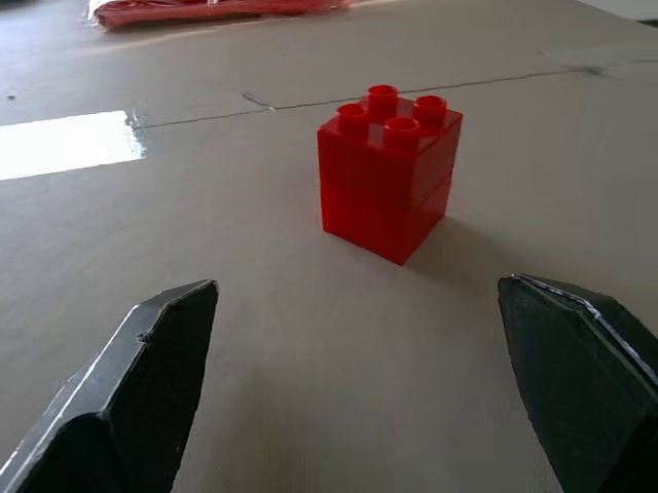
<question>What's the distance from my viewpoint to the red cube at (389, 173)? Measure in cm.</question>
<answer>11.8</answer>
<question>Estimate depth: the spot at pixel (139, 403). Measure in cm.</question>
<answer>6.3</answer>
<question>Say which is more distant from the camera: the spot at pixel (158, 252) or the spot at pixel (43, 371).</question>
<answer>spot at pixel (158, 252)</answer>
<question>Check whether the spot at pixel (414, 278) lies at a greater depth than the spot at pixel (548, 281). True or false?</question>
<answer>True</answer>
